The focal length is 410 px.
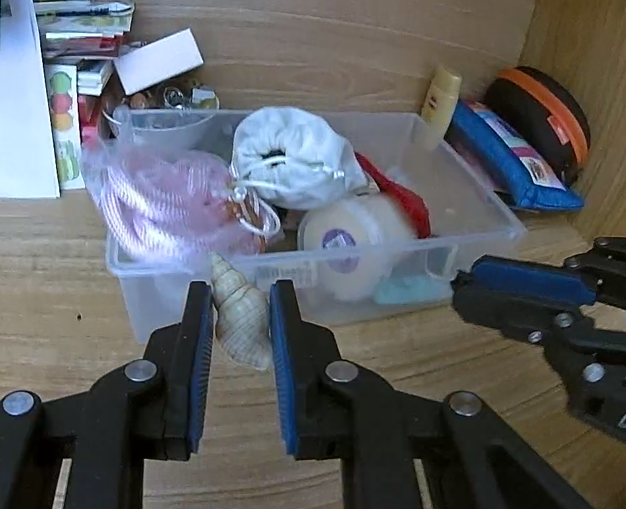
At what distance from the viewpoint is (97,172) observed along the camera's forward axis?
170mm

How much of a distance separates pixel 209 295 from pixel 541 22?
55.1cm

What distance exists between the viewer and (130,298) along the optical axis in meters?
0.187

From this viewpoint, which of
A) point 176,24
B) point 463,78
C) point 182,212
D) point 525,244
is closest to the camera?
point 182,212

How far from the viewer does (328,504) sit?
18.2 centimetres

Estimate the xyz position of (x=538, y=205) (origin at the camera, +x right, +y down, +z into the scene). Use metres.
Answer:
(0.234, -0.040, 0.369)

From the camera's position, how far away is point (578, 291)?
148 mm

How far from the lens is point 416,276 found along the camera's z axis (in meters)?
0.252

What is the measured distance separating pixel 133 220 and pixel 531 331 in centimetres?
17.5

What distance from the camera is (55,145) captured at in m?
0.266

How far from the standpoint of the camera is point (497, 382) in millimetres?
257

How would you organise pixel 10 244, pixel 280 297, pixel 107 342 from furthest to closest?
pixel 10 244
pixel 107 342
pixel 280 297

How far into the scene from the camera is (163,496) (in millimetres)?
164

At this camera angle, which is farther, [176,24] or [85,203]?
[176,24]

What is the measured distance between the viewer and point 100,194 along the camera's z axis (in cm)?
17.1

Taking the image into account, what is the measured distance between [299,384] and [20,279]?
0.238m

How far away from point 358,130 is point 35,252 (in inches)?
11.14

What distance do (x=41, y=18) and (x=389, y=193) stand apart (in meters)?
0.294

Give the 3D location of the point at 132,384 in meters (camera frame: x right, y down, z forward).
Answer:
(-0.036, 0.028, 0.075)

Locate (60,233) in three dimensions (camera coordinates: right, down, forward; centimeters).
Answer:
(-18.8, -1.1, 26.3)

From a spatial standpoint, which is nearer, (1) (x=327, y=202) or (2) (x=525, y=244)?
(1) (x=327, y=202)

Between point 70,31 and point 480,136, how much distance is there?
41.6 centimetres

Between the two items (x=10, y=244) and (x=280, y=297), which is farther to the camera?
(x=10, y=244)
